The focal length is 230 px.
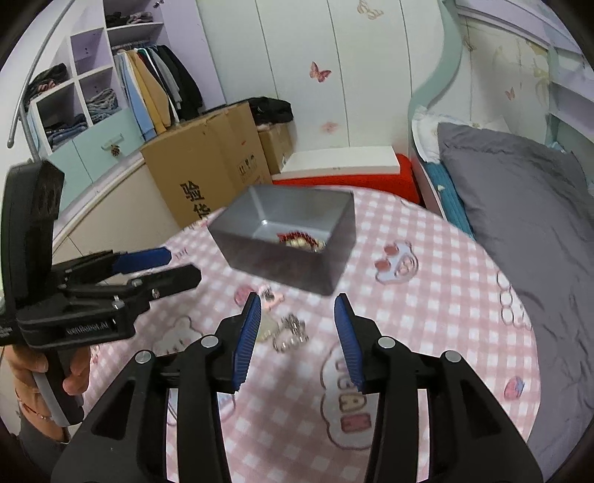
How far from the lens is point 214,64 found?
3.449ft

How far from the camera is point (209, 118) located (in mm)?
683

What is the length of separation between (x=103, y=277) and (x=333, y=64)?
1.344 m

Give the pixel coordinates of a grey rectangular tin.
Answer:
(290, 242)

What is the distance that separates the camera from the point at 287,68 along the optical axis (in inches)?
40.79

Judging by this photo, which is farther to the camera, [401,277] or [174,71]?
[174,71]

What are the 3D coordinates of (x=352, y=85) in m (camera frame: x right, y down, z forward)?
(0.315, -0.869, 1.032)

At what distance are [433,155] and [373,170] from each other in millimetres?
320

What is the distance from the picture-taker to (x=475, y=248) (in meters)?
0.221

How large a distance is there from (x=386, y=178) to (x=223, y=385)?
44.65 inches

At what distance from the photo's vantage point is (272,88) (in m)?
1.138

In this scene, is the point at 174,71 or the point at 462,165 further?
the point at 174,71

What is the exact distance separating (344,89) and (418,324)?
1.288 m

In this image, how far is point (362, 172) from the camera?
108.5cm

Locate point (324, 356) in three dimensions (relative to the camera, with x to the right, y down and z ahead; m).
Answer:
(0.024, 0.099, 0.181)

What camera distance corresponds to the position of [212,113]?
2.780 feet

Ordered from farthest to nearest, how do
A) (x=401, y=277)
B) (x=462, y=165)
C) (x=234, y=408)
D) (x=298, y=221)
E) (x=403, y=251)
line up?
(x=462, y=165), (x=298, y=221), (x=403, y=251), (x=401, y=277), (x=234, y=408)

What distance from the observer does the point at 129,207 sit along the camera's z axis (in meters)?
0.805
